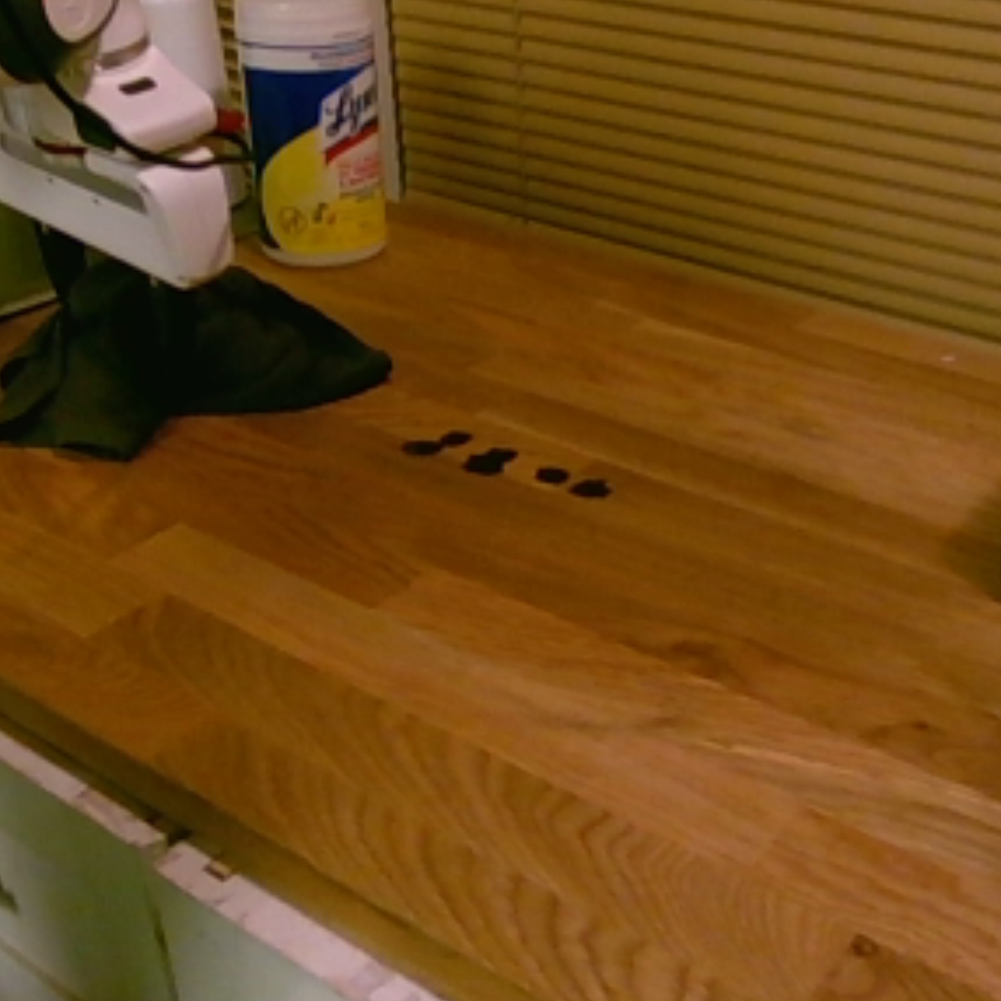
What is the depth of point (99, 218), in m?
0.815
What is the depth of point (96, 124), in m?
0.745
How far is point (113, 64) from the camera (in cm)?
75.9
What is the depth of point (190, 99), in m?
0.767
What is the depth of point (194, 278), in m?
0.792
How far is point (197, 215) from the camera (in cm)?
77.6
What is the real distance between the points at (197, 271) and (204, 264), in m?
0.006
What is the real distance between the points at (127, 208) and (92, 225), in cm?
4.4
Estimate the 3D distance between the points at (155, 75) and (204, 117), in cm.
3.8
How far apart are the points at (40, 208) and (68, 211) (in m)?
0.031
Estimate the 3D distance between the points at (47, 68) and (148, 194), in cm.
9.6
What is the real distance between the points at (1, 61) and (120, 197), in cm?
14.3
